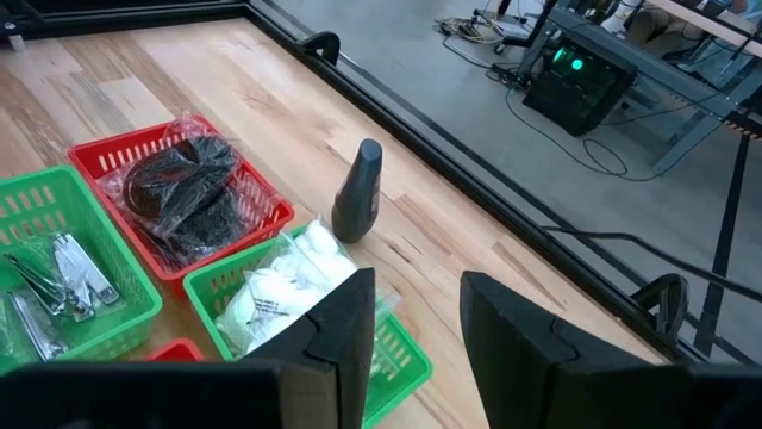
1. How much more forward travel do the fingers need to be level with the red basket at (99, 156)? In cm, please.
22.2 cm
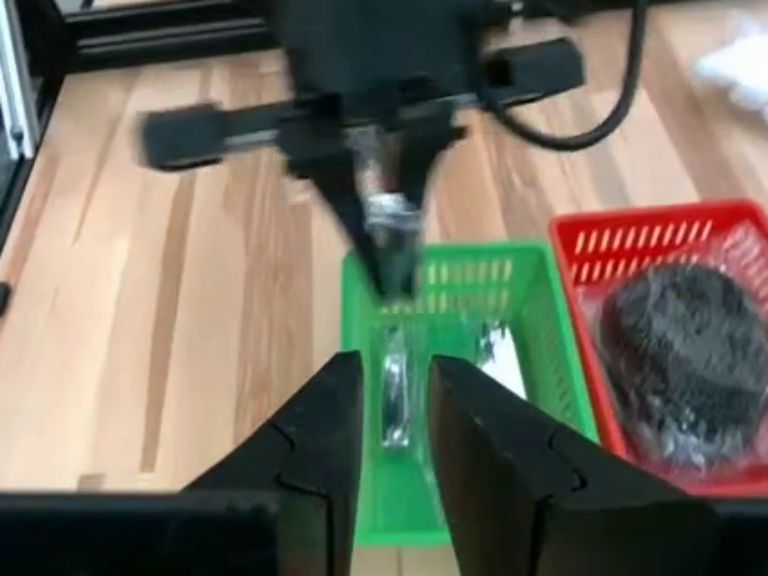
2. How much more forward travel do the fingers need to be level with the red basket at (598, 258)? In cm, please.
22.8 cm
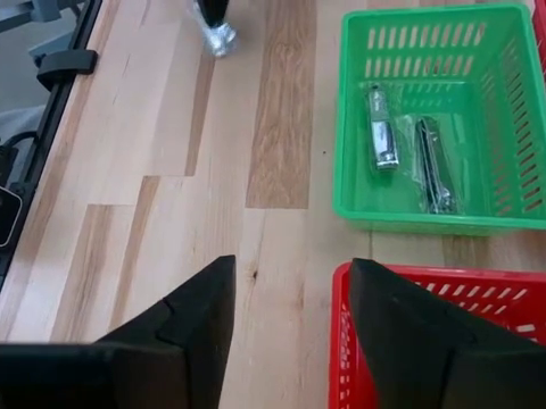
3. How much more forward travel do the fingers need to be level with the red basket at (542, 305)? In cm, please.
5.7 cm
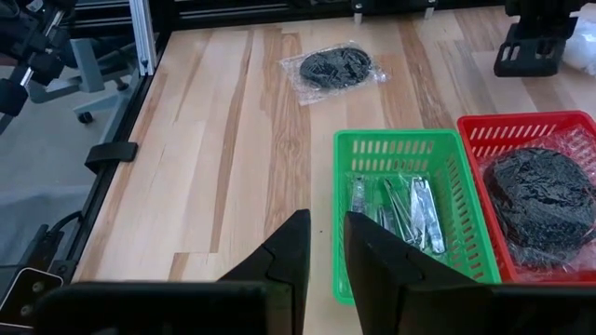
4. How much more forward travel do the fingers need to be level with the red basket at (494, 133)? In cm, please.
18.8 cm
